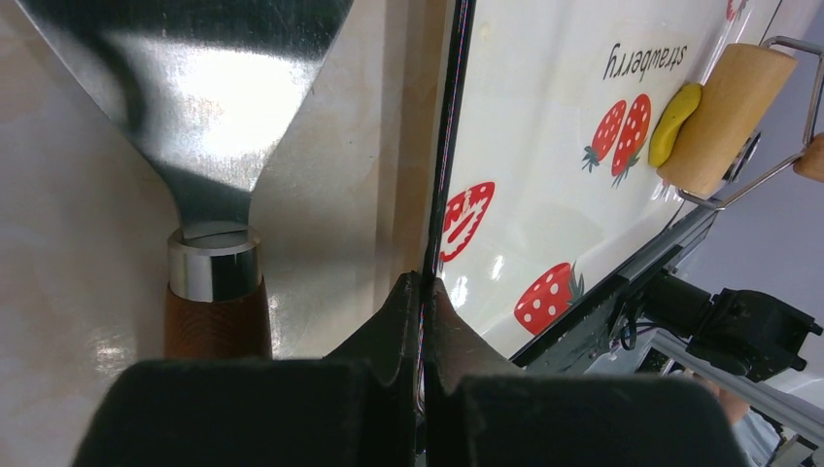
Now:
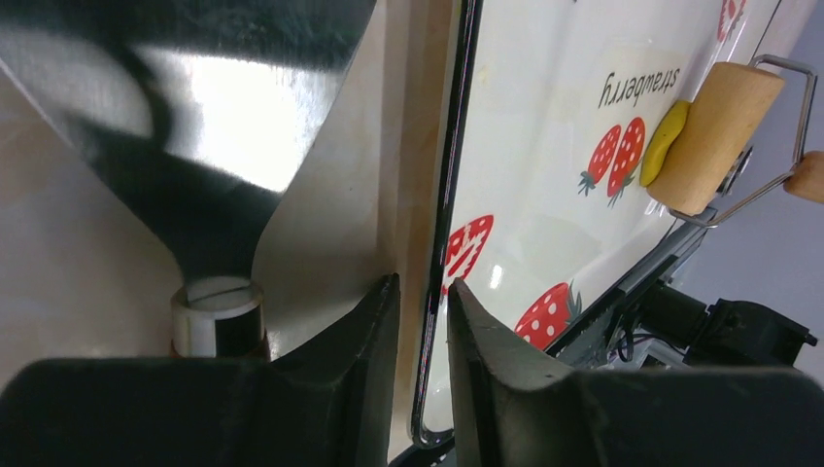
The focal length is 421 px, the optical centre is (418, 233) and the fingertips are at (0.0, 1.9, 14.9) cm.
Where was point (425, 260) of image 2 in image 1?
[425, 223]
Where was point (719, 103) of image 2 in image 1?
[730, 85]
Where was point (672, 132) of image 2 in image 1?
[682, 114]
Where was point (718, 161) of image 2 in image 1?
[729, 140]
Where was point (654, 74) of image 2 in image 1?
[661, 49]
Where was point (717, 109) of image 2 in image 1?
[728, 91]
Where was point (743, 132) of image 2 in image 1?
[754, 113]
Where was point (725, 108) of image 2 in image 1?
[736, 89]
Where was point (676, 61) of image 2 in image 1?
[685, 38]
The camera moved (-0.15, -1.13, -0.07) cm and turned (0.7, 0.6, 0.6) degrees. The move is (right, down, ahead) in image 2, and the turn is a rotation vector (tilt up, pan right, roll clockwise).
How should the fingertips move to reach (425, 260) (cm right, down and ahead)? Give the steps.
Match in image 1: (425, 223)
Lens distortion: small
Corrected for the turn = (425, 223) rotated by (-0.7, -0.6, -0.6) degrees = (421, 228)
Shift in y = 228 - 260 = -32 px
Pixels from centre = 228 - 233 = -5 px
Depth = (focal length * move down - pixels from centre * move ahead) / shift = (421 * (-1.13) - (-5) * (-0.07)) / (-32) = (-475.73 - 0.35) / (-32) = -476.08 / (-32) = 14.9 cm
Right of the camera = (x - centre x) * depth / focal length = (425 - 418) * 14.9 / 421 = 0.2 cm
Down from the camera = (y - centre y) * depth / focal length = (260 - 233) * 14.9 / 421 = 1.0 cm
Offset = (right, down, depth) - fingertips = (0.2, 1.0, 14.9) - (0.0, 1.9, 14.9) = (0.2, -0.9, 0.0) cm
Between the fingers? maybe
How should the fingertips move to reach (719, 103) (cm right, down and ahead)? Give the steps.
Match in image 1: (730, 85)
Lens distortion: small, but the point shifts too little to triangulate reliably
Depth by eye: about 26.2 cm
Right of the camera: about 19.0 cm
Down from the camera: about -8.2 cm
Offset = (right, down, depth) - fingertips = (19.0, -8.2, 26.2) - (0.0, 1.9, 14.9) = (19.0, -10.1, 11.3) cm
Between the fingers? no
